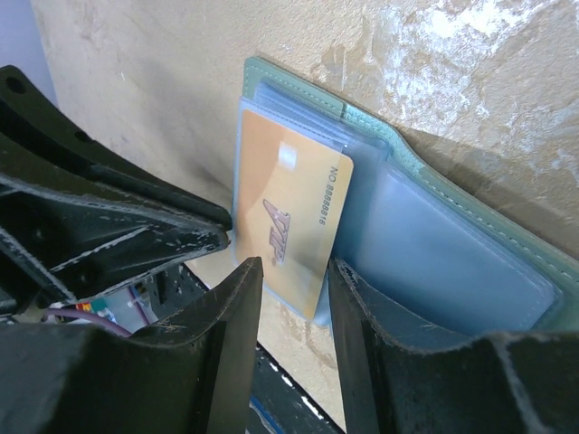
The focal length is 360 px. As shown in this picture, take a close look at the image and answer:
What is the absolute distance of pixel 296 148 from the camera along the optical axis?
0.503ft

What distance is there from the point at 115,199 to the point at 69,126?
0.050 metres

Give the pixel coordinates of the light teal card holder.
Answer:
[298,86]

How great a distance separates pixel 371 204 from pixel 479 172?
0.047 m

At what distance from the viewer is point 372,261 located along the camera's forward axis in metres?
0.151

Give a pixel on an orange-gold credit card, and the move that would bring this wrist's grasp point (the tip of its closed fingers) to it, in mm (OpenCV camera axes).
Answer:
(289, 212), offset (-2, -22, 21)

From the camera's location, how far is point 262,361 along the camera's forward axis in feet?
0.819

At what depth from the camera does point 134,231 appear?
0.161m

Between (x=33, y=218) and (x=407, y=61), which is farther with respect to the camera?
(x=33, y=218)

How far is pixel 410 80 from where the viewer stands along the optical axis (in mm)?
109

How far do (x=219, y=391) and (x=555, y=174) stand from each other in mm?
95

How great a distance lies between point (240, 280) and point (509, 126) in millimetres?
88

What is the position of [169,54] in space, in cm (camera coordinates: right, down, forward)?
(-7.8, -10.2, 21.5)

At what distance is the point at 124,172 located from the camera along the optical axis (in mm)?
164

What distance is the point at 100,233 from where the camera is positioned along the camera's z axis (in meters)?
0.163

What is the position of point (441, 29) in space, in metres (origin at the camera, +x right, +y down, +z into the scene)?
(0.040, -0.053, 0.097)

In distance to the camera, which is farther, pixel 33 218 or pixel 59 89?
pixel 59 89

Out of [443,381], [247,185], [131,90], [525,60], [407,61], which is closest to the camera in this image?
[443,381]

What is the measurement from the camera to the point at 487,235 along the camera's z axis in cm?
11.5
